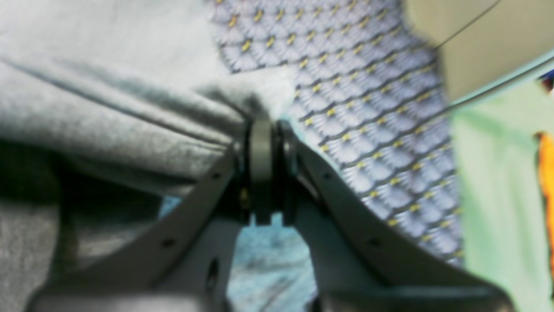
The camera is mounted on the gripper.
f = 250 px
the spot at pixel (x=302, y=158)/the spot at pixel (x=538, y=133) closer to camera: The spot at pixel (x=302, y=158)
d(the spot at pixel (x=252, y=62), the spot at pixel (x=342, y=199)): 17 cm
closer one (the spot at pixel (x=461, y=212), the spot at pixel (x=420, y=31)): The spot at pixel (x=461, y=212)
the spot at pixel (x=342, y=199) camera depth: 7 cm
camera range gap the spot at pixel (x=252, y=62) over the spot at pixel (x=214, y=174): 12 cm
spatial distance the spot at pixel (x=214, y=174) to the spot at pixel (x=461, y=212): 28 cm
